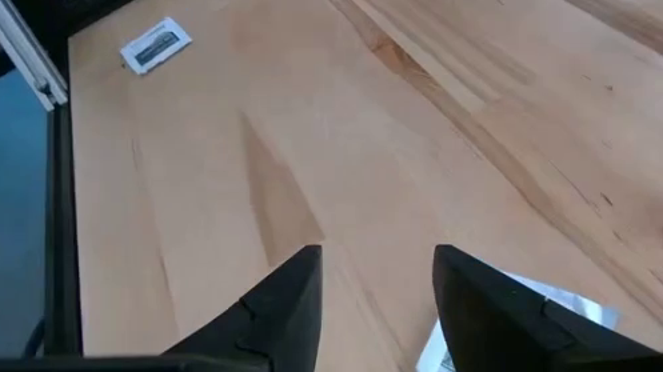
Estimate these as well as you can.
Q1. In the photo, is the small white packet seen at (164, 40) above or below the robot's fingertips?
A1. above

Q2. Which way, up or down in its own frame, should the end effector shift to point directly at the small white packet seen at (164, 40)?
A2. up

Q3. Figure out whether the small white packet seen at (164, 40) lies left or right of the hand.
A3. left

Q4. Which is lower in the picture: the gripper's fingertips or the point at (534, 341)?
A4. the point at (534, 341)

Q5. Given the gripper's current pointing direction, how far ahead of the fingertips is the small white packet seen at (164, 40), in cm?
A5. 27.3

